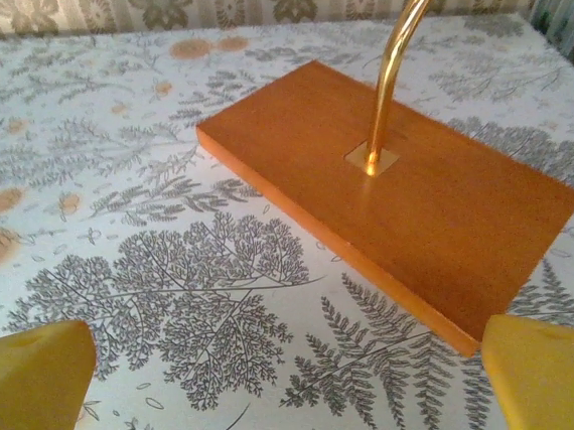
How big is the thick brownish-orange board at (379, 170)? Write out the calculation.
True size ≈ 21.0 cm
Edge pixels: (264, 87), (528, 278)
Size in the image = √((528 - 264)² + (278 - 87)²) = 326 px
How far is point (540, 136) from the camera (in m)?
0.281
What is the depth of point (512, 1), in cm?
43.1
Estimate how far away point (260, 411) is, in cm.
16.8
